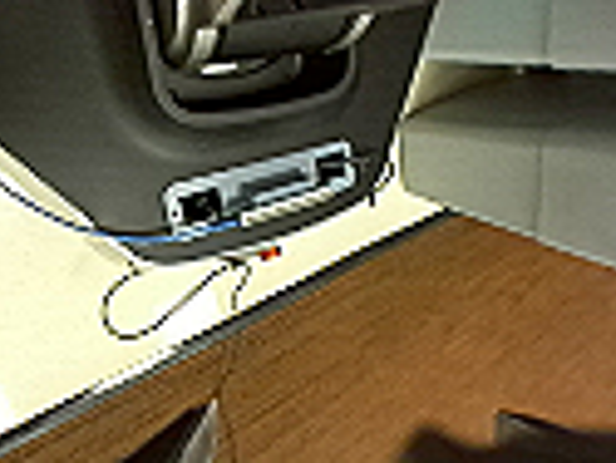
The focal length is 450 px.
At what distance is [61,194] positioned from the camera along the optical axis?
1.133 feet

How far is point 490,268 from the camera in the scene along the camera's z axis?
143.8cm

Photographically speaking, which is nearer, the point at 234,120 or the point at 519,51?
the point at 234,120

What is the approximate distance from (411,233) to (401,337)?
0.986ft

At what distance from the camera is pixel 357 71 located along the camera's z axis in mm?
500

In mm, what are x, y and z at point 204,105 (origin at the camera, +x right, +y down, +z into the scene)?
(-98, -119, 416)

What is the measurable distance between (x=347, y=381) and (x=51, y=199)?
959 mm

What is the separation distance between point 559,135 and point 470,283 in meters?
0.705

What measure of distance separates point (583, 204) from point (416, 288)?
21.38 inches

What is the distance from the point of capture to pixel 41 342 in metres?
0.694

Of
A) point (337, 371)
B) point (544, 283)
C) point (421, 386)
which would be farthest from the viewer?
point (544, 283)

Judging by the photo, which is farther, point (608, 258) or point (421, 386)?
point (421, 386)

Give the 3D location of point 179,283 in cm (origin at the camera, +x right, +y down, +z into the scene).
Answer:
(-23.4, 9.4, 80.0)

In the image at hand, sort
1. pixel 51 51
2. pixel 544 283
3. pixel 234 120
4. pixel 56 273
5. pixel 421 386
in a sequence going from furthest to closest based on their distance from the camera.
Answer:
pixel 544 283, pixel 421 386, pixel 56 273, pixel 234 120, pixel 51 51

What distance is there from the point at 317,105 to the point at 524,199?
0.539 meters

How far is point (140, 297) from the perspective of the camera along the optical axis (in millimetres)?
764

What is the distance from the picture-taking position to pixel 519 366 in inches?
68.38

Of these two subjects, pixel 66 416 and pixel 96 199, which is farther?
pixel 66 416

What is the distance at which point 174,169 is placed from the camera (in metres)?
0.394

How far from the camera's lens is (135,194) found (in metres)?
0.378

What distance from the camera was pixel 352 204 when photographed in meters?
0.530

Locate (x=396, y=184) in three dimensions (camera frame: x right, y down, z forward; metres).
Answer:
(0.210, -0.113, 1.087)

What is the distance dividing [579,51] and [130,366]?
2.923ft
